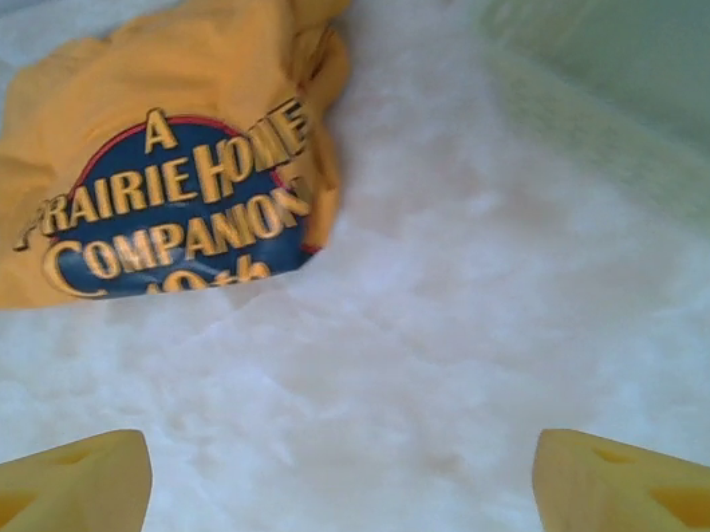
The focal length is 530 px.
Say the depth of point [24, 528]. Tell me briefly.

Approximately 6.0 centimeters.

what is distance of point [429, 15] to the camera
Tell me briefly.

About 30.6 centimeters from the camera.

Find the distance between point [511, 472] and point [594, 339]. Tell me briefly.

Estimated: 7.2 centimeters.

How far from the camera would you say point [327, 503] is? Tell me briefly.

Approximately 26.5 centimeters.

Looking at this photo, what's the depth of point [182, 134]? Tell me briefly.

28.1 centimeters.

Find the distance between point [304, 59] and point [24, 528]. Answer in a sentence.

My estimate is 26.1 centimeters.

